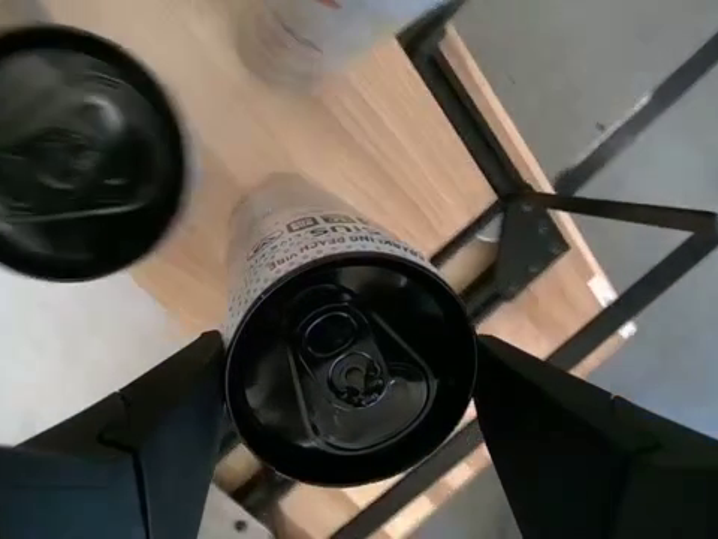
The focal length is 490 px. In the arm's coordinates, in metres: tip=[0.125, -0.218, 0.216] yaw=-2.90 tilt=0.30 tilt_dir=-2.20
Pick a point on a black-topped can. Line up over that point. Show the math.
Black-topped can: pixel (347, 367)
Spot straight below the gripper: (350, 354)
Gap right in the picture ≈ -0.006 m
Gap up in the picture ≈ 0.002 m
Picture right, in the arm's axes = (cos(yaw), sin(yaw)) = (cos(-2.90), sin(-2.90)) = (-0.971, -0.239)
Picture up, in the arm's axes = (-sin(yaw), cos(yaw)) = (0.239, -0.971)
Move = gap right × picture right + gap up × picture up = -0.006 × (-0.971, -0.239) + 0.002 × (0.239, -0.971) = (0.006, -0.001) m
Target = tip + move = (0.125, -0.218) + (0.006, -0.001) = (0.131, -0.219) m
Length of the move = √(0.006² + (-0.001)²) = 0.006 m
Lined up to begin with (within 0.02 m)? 0.006 < 0.02, so yes
